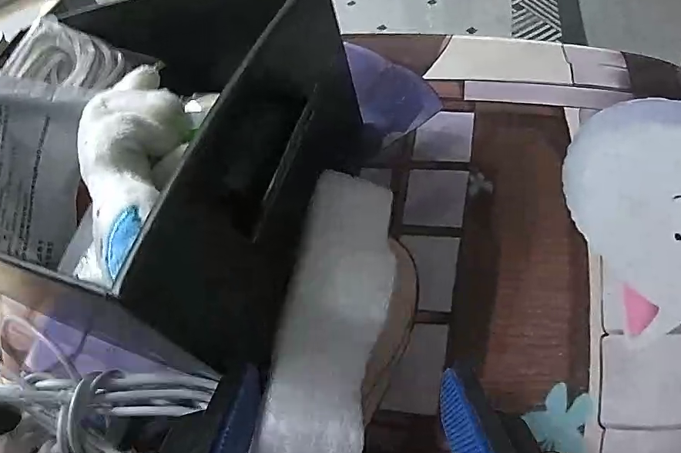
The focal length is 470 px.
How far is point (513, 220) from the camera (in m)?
0.16
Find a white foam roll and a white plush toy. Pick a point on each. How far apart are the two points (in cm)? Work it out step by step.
White foam roll: at (327, 332), depth ≈ 12.2 cm
White plush toy: at (132, 141), depth ≈ 12.4 cm
Gap in the image plane ≈ 7.8 cm
Depth gap = 12.4 − 12.2 = 0.2 cm
Distance = √(gap in the image plane² + depth gap²) = √(7.8² + 0.2²) = 7.8 cm
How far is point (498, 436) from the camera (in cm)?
8.7
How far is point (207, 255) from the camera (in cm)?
10.5
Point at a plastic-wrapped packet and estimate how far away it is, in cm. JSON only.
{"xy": [18, 172], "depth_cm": 14.7}
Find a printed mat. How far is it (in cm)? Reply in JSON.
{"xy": [518, 204], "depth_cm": 16.0}
